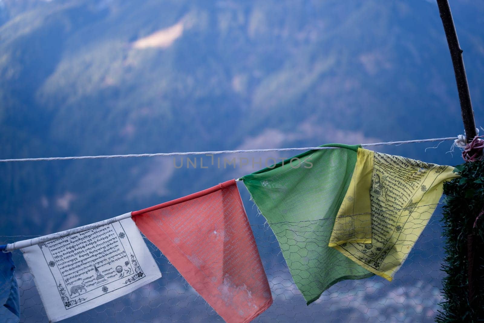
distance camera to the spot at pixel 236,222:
88 cm
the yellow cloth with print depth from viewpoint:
88 cm
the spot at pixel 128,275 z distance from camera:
86 cm
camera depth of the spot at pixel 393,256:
88 cm
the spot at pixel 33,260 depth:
84 cm
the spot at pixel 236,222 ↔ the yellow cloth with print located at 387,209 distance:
24 cm
